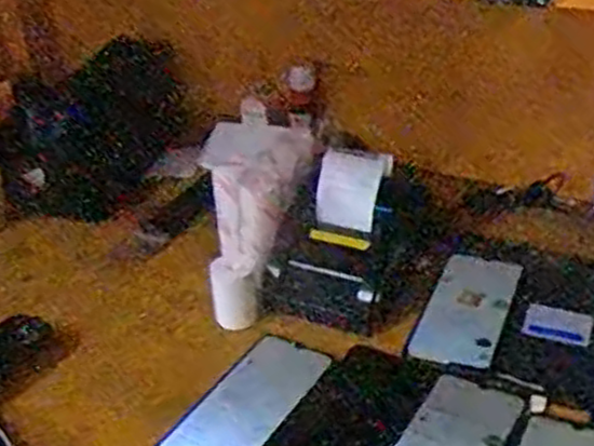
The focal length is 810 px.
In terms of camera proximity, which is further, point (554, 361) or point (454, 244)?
point (454, 244)

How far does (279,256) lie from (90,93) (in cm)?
25.8

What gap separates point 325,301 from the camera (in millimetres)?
716

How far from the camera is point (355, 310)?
27.88 inches

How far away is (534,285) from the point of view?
746mm

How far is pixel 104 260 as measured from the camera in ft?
2.651

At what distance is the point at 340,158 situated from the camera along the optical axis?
2.501 feet

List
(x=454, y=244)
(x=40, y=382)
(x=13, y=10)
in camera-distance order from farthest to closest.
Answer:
(x=454, y=244)
(x=40, y=382)
(x=13, y=10)

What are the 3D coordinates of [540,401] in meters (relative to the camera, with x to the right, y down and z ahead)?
(0.186, 0.136, 0.623)

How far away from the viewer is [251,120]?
3.257 ft

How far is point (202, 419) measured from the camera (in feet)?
2.066

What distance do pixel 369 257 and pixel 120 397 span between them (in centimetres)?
25.4

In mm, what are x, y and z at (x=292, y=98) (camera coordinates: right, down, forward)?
(-6, -143, 935)

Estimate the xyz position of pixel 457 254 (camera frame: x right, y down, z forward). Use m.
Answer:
(0.148, 0.029, 0.754)

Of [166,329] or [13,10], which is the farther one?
[166,329]

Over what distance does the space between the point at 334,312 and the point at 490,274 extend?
15.1 centimetres

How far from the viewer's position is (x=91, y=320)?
0.744 meters

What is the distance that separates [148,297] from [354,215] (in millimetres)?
211

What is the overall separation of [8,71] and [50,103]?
77 mm

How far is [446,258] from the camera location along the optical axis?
0.749 m

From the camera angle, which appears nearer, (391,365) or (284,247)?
(391,365)

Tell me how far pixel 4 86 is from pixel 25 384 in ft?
0.914

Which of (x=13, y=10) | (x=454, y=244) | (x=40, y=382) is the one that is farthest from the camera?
(x=454, y=244)
